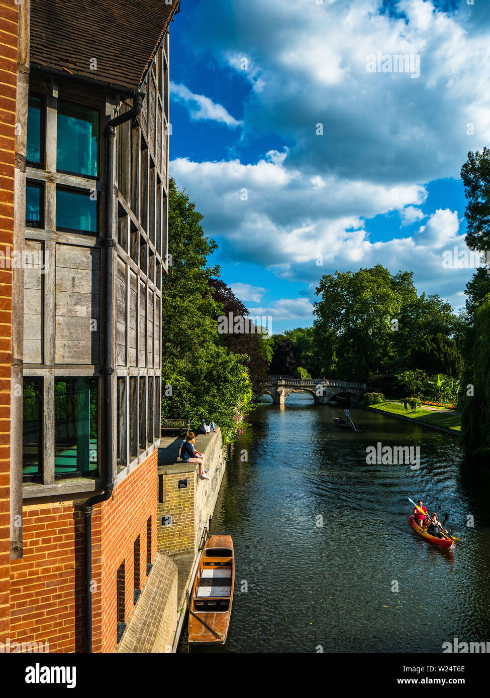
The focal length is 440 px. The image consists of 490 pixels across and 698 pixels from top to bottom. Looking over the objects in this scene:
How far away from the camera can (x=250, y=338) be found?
1743 inches

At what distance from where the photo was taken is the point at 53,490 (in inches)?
215

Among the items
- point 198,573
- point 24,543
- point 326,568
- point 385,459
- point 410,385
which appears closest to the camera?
point 24,543

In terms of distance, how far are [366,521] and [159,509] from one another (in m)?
11.4

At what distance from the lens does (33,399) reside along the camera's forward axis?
541 cm

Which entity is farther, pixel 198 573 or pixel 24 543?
pixel 198 573

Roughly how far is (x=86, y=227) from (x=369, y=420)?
49.9 m

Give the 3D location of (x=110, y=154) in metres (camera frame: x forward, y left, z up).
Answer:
(6.10, 1.88, 2.72)

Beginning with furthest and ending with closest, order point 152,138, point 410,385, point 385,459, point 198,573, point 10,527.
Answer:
point 410,385 → point 385,459 → point 198,573 → point 152,138 → point 10,527

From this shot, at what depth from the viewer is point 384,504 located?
857 inches

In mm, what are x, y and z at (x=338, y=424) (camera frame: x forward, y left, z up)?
(46000, -9909, -7922)

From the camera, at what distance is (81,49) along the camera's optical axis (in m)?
6.05

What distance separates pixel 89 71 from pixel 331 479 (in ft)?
80.5

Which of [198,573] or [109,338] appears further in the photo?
[198,573]

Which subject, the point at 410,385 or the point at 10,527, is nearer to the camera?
the point at 10,527

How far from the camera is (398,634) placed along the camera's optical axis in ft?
38.6

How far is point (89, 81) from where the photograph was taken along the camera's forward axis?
5.71 metres

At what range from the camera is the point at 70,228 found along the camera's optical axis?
19.2 feet

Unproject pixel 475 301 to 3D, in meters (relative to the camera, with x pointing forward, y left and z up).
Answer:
(37.03, -19.54, 4.03)

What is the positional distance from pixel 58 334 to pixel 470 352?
3359 cm

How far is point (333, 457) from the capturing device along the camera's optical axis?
105 feet

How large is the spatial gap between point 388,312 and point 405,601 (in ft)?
213

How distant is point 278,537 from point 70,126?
1637 centimetres
